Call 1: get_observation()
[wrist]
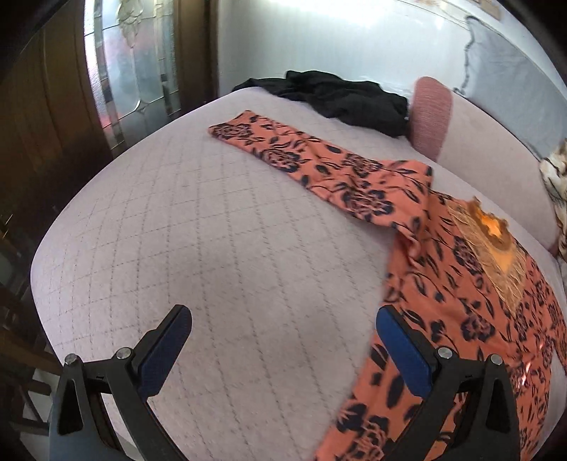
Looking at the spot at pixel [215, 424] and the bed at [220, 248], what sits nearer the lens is the spot at pixel [215, 424].
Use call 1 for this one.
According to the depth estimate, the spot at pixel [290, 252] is 201 millimeters from the camera.
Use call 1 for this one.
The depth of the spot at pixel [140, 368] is 55 millimeters.
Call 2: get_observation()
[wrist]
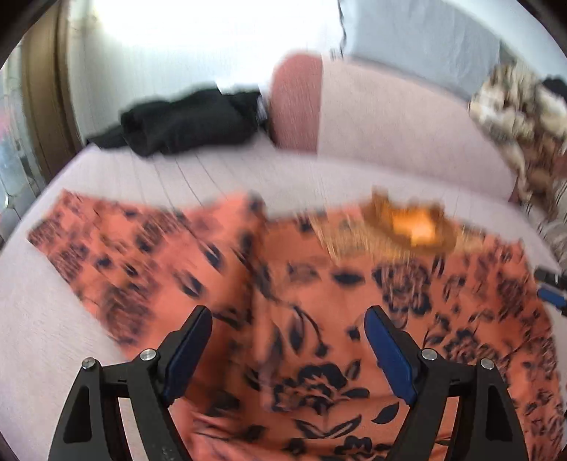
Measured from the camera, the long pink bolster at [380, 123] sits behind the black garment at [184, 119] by 61 millimeters.
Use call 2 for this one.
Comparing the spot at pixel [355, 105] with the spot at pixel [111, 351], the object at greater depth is the spot at pixel [355, 105].
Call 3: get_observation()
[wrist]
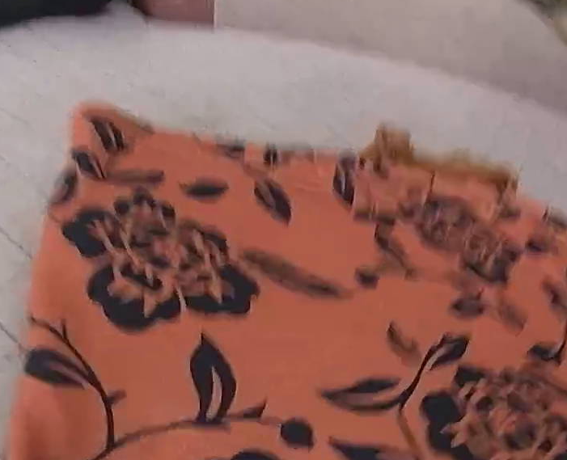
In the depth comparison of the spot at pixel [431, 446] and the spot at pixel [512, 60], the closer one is the spot at pixel [431, 446].
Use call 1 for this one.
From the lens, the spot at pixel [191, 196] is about 240 millimeters away.
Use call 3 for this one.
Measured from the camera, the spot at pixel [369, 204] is 273 millimeters away.
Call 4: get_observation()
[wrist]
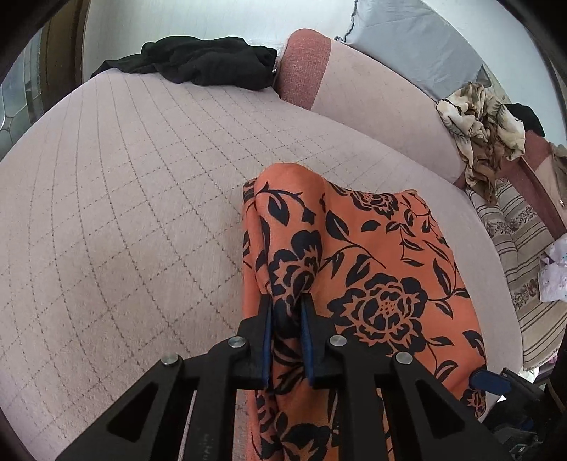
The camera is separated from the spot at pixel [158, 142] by 221 millimeters.
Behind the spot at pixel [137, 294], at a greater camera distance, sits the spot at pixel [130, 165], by 56 millimeters.
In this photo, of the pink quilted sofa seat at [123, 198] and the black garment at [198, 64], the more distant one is the black garment.
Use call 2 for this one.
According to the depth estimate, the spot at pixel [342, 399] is 113 millimeters from the camera.
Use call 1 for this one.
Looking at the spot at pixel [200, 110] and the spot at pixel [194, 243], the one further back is the spot at pixel [200, 110].
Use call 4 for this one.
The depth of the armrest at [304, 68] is 400 millimeters.
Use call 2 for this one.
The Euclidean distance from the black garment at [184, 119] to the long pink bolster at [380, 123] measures 371 millimeters.
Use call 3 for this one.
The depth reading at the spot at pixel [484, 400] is 181 millimeters.
